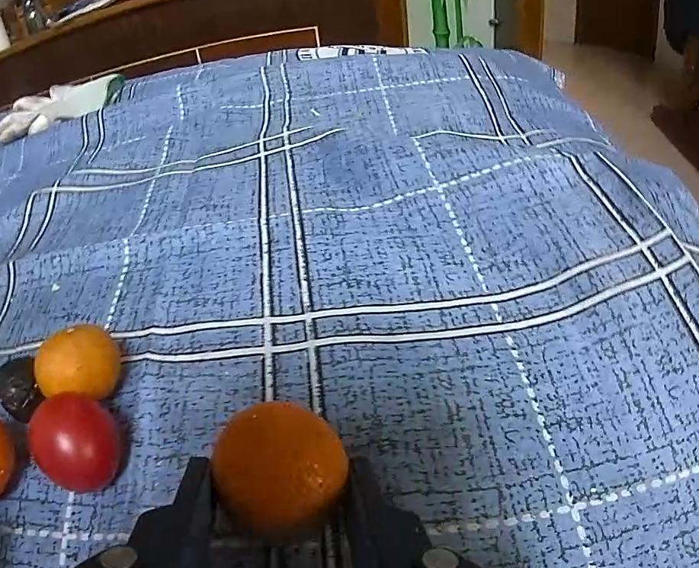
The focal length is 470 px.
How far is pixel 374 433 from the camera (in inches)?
4.99

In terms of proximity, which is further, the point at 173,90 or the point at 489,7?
the point at 489,7

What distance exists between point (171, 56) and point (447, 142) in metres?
0.600

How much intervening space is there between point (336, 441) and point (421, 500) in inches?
1.15

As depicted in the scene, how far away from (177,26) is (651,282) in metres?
0.711

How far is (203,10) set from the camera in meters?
0.603

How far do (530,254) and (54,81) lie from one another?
788 mm

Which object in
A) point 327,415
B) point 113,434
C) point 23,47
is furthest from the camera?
point 23,47

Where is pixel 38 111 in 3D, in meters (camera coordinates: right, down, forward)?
(-0.279, -0.175, 0.349)

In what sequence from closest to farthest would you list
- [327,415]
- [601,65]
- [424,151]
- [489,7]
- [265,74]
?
[327,415], [424,151], [265,74], [489,7], [601,65]

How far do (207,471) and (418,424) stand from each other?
0.061 m

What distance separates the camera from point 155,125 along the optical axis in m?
0.303

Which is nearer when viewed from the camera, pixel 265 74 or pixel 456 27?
pixel 265 74

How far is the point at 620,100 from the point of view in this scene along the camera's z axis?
2.316m

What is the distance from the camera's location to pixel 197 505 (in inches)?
3.35

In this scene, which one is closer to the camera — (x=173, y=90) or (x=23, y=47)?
(x=173, y=90)

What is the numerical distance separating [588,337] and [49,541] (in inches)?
7.11

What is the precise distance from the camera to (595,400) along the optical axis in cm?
12.7

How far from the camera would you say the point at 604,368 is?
133 mm

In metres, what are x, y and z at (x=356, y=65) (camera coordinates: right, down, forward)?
(0.010, -0.158, 0.315)

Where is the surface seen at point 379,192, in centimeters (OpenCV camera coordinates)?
(1.4, -4.2, 21.3)

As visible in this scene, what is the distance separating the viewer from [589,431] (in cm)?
12.0

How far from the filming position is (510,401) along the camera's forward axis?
0.432ft
